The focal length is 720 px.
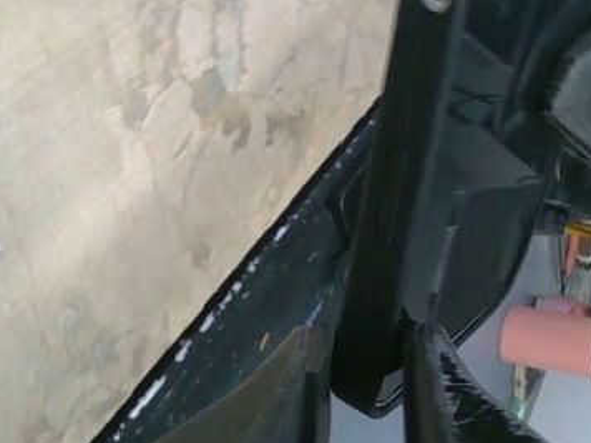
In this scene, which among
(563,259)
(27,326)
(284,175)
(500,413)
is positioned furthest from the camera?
(563,259)

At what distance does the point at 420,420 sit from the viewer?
0.306ft

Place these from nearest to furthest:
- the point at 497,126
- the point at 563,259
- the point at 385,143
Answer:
the point at 385,143 → the point at 497,126 → the point at 563,259

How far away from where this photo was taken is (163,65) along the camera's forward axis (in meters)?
0.317

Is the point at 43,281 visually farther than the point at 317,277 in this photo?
No

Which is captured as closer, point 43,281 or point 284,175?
point 43,281

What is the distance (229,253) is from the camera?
0.371 meters

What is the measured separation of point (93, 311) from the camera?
0.304m

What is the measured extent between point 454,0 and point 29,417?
0.246m

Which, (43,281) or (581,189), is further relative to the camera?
(581,189)

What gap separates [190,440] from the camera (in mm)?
89

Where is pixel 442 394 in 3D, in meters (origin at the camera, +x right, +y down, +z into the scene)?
(0.021, 0.024, 0.098)

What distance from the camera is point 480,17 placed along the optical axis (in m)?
0.111

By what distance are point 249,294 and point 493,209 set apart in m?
0.247

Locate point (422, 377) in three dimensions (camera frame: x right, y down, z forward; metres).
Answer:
(0.020, 0.024, 0.107)

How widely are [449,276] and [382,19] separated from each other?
355 millimetres

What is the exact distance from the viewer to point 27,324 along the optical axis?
0.279 metres

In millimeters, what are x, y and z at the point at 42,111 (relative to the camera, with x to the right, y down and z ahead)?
(-89, -39, 272)

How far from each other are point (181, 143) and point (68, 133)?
0.196ft

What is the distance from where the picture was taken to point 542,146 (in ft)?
0.527

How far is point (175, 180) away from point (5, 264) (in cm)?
8.5

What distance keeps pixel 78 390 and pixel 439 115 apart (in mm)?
237

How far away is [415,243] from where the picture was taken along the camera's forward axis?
123 mm
